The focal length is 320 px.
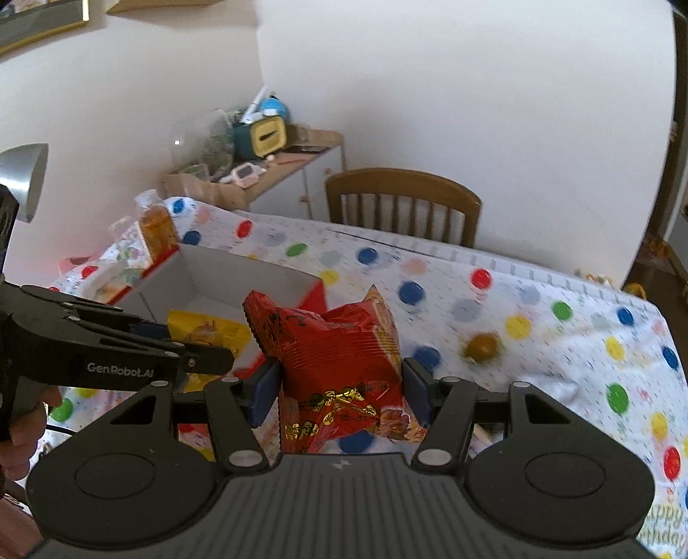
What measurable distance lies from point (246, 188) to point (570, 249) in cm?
118.6

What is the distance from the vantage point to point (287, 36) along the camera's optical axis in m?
0.97

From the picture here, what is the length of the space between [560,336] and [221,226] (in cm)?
70.3

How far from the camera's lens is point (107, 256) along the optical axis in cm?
62.7

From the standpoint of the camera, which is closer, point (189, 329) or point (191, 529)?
point (191, 529)

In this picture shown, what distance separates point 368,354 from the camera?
5.16 inches

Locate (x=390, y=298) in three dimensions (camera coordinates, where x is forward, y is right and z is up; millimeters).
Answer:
(497, 76, -18)

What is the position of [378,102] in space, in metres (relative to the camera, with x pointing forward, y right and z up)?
(1.039, 0.137, 0.676)

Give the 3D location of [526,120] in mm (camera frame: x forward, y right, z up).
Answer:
(843, 620, 557)

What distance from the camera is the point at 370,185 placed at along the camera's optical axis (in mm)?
885

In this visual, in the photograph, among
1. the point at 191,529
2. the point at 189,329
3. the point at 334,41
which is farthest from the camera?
the point at 334,41

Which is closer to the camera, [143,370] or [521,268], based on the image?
[143,370]

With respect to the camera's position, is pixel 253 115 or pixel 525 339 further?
pixel 253 115

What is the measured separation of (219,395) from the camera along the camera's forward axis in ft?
0.27

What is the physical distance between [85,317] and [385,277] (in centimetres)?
45.0

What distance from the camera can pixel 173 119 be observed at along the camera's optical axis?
0.83m

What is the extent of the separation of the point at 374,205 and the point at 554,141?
0.68m

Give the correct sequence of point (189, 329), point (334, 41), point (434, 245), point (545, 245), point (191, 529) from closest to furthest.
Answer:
point (191, 529), point (189, 329), point (434, 245), point (334, 41), point (545, 245)

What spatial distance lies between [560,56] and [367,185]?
80.6 cm

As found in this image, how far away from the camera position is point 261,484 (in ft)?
0.16

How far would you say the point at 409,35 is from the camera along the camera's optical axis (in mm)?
829

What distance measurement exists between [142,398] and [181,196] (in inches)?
31.00

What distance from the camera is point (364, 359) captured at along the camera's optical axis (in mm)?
130
